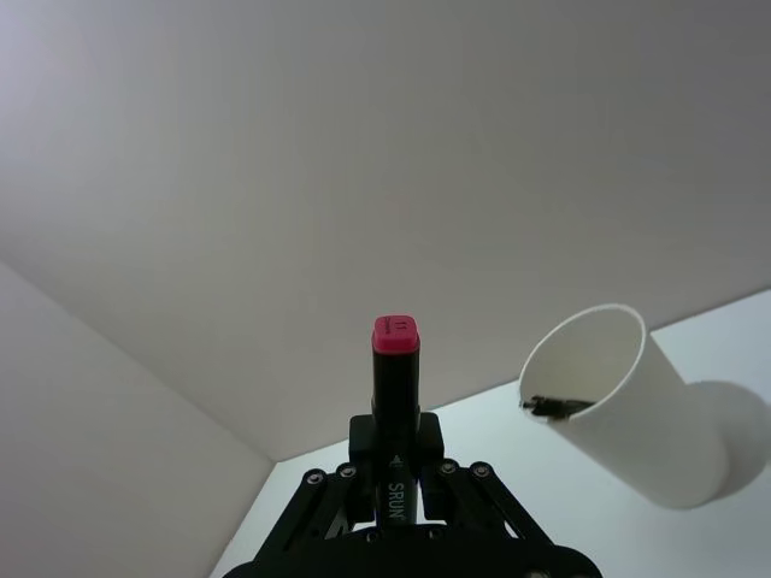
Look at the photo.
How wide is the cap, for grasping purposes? roughly 0.5in
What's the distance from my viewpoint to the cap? roughly 5.6in
